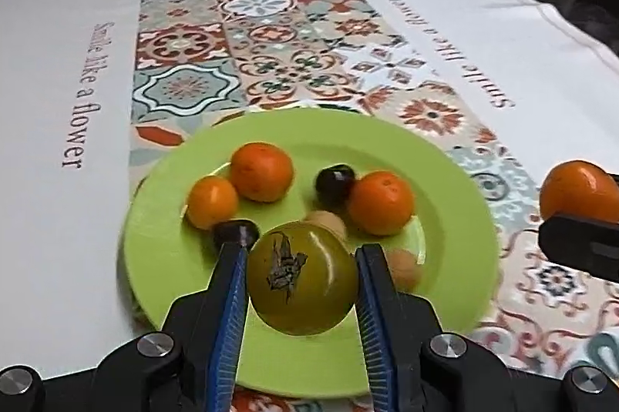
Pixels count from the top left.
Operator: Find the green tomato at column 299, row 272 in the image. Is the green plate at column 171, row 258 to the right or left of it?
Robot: left
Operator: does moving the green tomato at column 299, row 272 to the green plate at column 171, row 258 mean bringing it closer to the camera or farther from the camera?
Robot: farther
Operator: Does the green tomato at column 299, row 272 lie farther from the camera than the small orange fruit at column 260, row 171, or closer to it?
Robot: closer
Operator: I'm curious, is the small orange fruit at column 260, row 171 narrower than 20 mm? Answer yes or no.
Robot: no
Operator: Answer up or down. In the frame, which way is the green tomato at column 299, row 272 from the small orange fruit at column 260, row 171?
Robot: down
